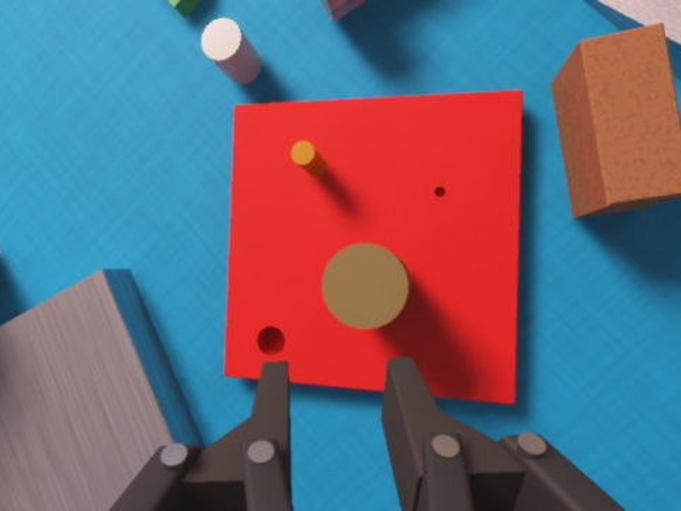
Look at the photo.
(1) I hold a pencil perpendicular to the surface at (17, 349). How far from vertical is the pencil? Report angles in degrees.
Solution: 0
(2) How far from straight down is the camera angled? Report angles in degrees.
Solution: 9
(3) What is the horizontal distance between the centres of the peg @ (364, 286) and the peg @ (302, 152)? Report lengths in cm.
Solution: 5.4
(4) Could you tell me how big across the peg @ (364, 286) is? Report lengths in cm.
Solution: 2.7
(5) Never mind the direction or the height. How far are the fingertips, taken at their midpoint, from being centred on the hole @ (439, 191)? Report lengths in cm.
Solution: 6.5
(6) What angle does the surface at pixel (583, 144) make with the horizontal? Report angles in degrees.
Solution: 90
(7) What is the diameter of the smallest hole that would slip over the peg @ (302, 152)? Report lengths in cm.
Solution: 0.9
